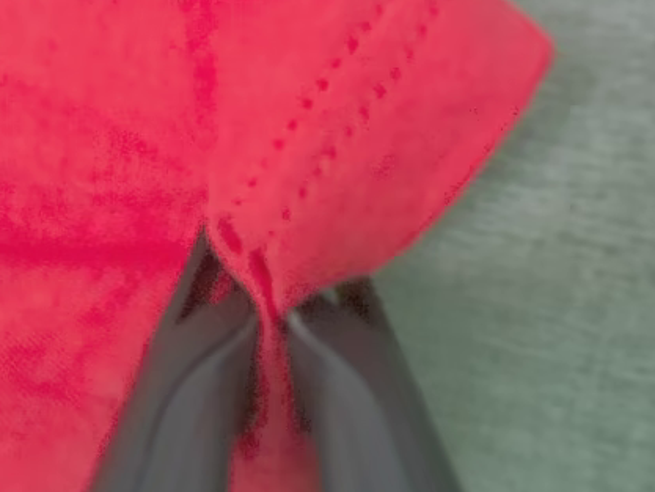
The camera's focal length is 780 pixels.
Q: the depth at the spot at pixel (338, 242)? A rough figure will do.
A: 91 mm
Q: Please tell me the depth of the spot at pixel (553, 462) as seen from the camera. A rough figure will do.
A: 108 mm
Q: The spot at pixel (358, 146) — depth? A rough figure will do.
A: 89 mm
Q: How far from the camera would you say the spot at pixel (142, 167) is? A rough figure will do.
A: 107 mm
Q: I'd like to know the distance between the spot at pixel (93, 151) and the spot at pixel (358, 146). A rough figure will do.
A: 43 mm
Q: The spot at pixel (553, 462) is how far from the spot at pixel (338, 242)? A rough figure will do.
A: 44 mm
